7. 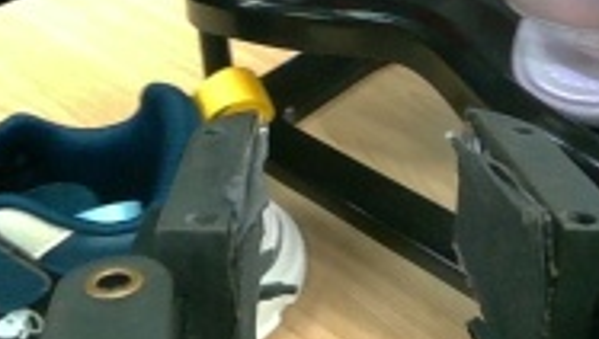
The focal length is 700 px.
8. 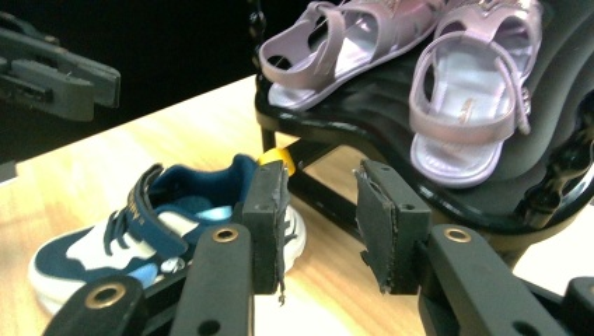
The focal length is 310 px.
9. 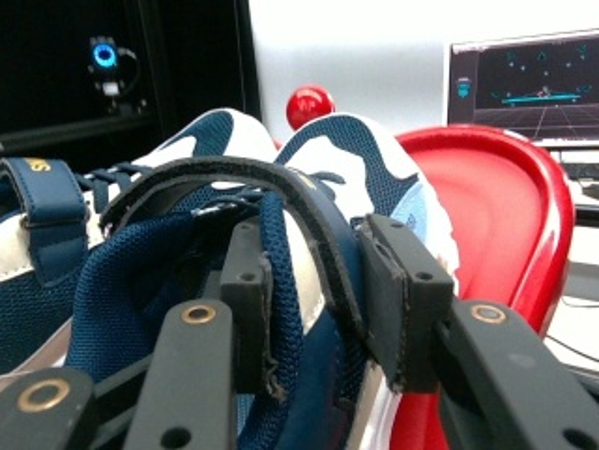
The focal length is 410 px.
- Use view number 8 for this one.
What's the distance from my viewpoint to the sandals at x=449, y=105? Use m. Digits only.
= 0.220
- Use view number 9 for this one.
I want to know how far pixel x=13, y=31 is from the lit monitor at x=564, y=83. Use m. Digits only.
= 1.568
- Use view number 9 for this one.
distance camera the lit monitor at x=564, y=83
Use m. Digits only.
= 1.273
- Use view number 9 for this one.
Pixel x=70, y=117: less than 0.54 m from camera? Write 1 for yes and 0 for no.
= 0
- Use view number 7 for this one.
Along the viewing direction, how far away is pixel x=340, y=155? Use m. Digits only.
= 0.357
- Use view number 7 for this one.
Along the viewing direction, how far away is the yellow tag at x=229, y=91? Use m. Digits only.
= 0.248
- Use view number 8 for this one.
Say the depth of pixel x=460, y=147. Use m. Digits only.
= 0.199
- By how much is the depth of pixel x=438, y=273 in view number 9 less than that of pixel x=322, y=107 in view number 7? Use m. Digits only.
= 0.331
